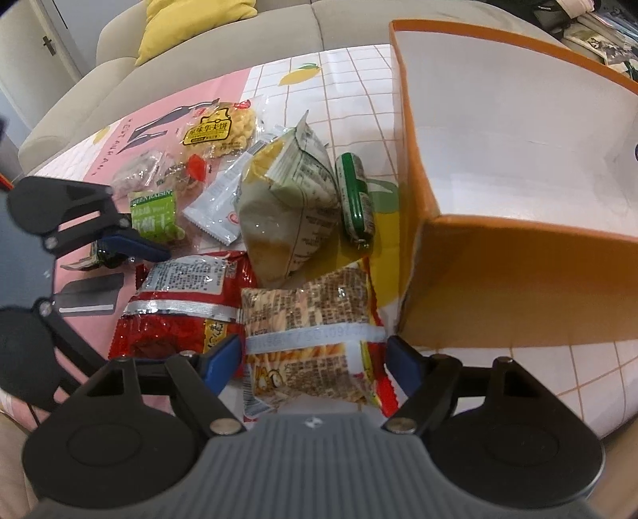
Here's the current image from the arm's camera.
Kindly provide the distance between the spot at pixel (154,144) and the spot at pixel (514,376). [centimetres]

48.6

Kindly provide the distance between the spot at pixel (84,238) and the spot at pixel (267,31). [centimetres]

70.1

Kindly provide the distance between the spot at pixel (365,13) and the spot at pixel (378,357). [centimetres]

78.9

